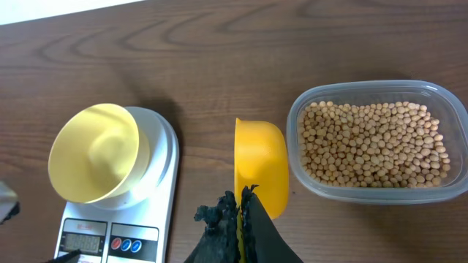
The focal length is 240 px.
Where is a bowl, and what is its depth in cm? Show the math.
Position in the image: (360, 93)
Opposite edges: (377, 80), (377, 203)
Span in pixels = 203 - 80 = 123 px
True span: about 12.4 cm
Depth = focal length * true span / span in pixels = 240 * 12.4 / 123 = 24.2 cm
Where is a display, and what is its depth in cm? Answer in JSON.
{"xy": [83, 242], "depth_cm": 30.3}
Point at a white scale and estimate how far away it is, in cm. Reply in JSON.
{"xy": [115, 227], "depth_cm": 29.8}
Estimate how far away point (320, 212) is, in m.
0.275
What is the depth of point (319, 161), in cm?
23.8
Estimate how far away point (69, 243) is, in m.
0.306
